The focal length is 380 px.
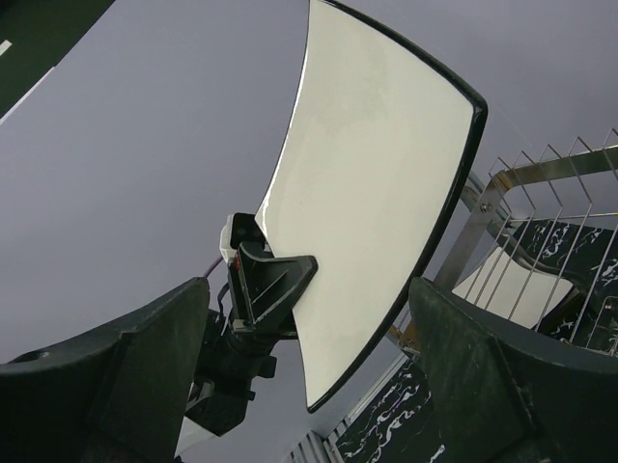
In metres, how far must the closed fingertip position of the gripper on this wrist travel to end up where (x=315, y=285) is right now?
0.129

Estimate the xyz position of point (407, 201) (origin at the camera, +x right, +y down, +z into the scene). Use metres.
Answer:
(0.045, -0.016, 0.179)

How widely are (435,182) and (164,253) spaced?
730 millimetres

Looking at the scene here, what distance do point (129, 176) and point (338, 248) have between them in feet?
2.095

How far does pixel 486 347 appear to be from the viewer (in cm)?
8.3

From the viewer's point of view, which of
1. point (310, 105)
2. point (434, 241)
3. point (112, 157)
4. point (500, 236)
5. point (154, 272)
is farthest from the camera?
point (154, 272)

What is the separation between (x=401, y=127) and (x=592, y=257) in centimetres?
72.3

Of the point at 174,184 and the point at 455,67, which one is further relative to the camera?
the point at 174,184

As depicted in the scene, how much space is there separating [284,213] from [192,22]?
0.586 metres

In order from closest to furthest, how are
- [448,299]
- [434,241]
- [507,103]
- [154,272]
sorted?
1. [448,299]
2. [434,241]
3. [507,103]
4. [154,272]

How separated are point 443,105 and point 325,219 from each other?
0.127 metres

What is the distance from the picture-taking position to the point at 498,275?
2.586 feet

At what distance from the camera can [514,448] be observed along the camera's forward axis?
0.240 ft

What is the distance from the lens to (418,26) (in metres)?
0.635

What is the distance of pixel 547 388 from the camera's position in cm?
6.1

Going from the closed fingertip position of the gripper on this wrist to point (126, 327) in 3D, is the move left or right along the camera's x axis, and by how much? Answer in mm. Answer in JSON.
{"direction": "left", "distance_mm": 44}

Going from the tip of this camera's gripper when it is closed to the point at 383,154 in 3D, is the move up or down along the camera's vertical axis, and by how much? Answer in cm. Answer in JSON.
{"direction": "up", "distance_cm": 6.2}

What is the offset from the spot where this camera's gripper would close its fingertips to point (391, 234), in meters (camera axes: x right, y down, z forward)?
(0.042, -0.020, 0.044)

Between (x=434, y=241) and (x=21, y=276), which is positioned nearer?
(x=434, y=241)

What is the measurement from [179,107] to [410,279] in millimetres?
699

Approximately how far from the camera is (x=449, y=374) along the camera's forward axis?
0.105m

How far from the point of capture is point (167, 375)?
106mm

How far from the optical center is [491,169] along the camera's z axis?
842 mm

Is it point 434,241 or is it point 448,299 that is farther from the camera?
point 434,241

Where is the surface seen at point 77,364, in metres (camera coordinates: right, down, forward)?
(-0.043, 0.023, 0.068)

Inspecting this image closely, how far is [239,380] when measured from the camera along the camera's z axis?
1.344 ft

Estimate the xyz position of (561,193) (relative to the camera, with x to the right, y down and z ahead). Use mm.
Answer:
(491, -83, 739)
